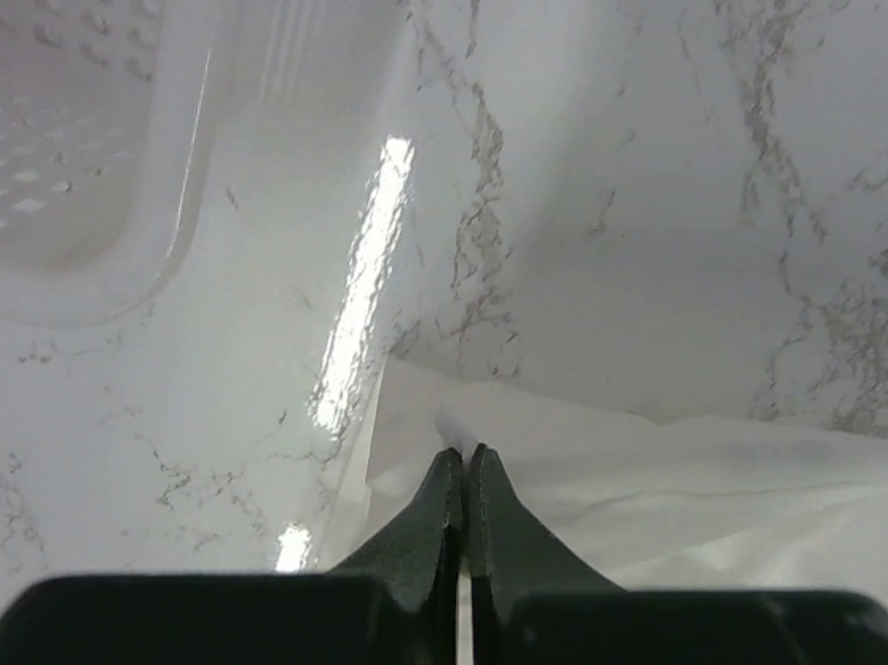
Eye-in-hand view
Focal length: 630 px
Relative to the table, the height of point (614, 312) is 0 millimetres.
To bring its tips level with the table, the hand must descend 108 millimetres.
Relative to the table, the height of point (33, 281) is 104 millimetres.
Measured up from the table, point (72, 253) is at 97 millimetres.
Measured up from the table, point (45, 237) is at 91 millimetres.
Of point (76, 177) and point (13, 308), point (76, 177) is lower.
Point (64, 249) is 95 millimetres above the table.
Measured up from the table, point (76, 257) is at 99 millimetres.
